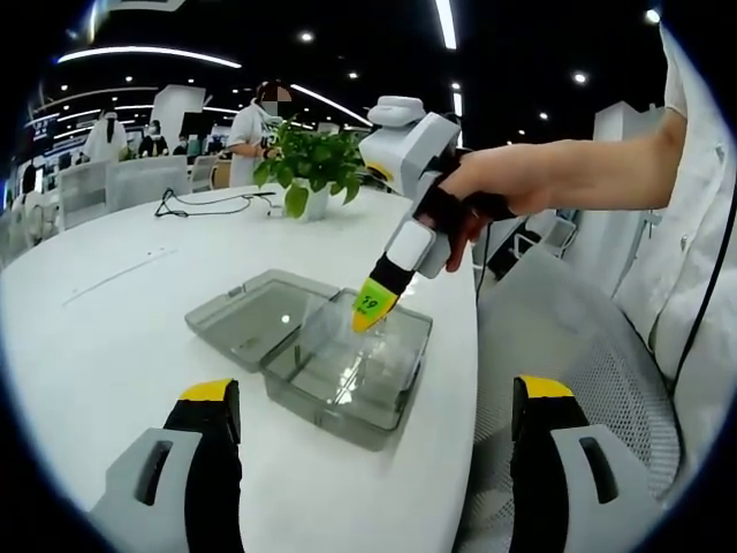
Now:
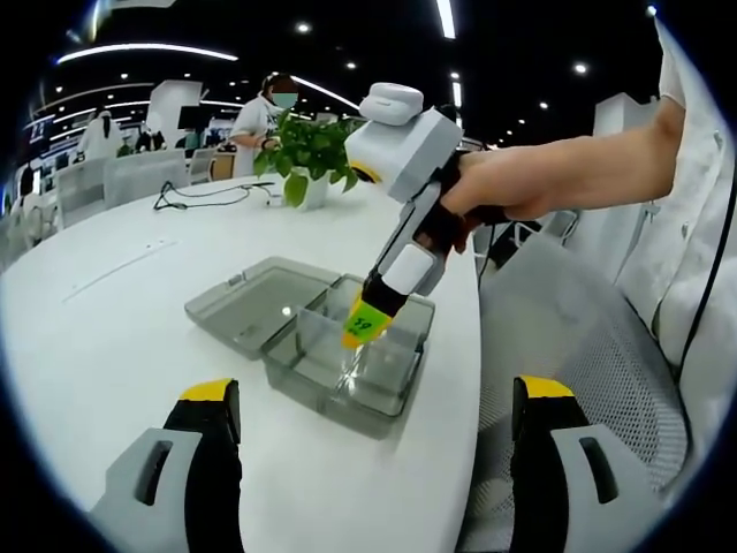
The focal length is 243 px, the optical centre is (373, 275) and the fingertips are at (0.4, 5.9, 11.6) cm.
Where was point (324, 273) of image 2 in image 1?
[323, 287]
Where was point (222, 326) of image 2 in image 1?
[222, 338]
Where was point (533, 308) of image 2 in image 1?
[531, 319]
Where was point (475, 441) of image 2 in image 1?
[470, 452]
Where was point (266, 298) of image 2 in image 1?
[266, 311]
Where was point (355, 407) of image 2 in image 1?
[352, 420]
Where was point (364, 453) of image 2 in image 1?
[360, 465]
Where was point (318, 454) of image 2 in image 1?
[315, 466]
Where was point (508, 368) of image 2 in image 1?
[505, 380]
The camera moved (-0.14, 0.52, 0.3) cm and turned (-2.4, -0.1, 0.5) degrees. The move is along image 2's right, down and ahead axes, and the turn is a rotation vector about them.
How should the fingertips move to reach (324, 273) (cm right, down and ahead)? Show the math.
Match in image 1: (323, 287)
Lens distortion: small
With the camera's turn undone = (323, 287) rotated by (2.4, 0.1, -0.5) degrees = (324, 277)
Disparity in y = 277 - 273 = 4 px, too small to triangulate
Estimated depth: about 31.2 cm
Right of the camera = (x - centre x) * depth / focal length = (324 - 373) * 31.2 / 243 = -6.3 cm
Down from the camera = (y - centre y) * depth / focal length = (273 - 275) * 31.2 / 243 = -0.3 cm
Offset = (right, down, depth) - fingertips = (-6.3, -0.3, 31.2) - (0.4, 5.9, 11.6) = (-6.7, -6.2, 19.6) cm
Between the fingers? no
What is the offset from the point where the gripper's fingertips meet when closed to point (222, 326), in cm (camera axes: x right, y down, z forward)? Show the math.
Match in image 1: (222, 338)
Lens distortion: too large to triangulate
Estimated depth: about 19.8 cm
Right of the camera: about -14.5 cm
Down from the camera: about 4.9 cm
Offset = (right, down, depth) - fingertips = (-14.5, 4.9, 19.8) - (0.4, 5.9, 11.6) = (-14.9, -1.0, 8.2) cm
Between the fingers? no
